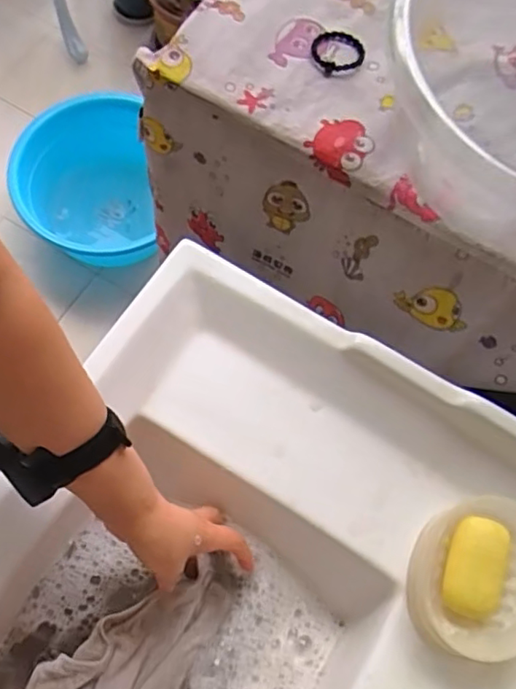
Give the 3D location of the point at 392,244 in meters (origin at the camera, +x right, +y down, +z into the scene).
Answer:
(0.123, -0.089, 0.590)

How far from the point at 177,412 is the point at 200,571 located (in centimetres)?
15.4

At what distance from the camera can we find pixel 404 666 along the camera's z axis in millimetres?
475

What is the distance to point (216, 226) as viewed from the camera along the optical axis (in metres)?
0.71

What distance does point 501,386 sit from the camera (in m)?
0.60

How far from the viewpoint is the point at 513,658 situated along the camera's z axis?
0.45 m

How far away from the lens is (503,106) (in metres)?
0.62

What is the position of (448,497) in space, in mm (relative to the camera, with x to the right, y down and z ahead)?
(164, 139, 523)

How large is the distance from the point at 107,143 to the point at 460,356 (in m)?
1.08

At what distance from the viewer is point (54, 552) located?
514 millimetres

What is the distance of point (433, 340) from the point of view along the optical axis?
0.63 m

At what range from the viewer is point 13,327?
1.068 feet

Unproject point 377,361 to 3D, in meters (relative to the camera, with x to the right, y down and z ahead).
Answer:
(0.104, 0.021, 0.545)

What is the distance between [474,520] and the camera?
1.605 feet

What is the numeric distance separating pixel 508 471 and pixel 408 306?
186mm

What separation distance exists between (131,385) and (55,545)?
0.17 meters
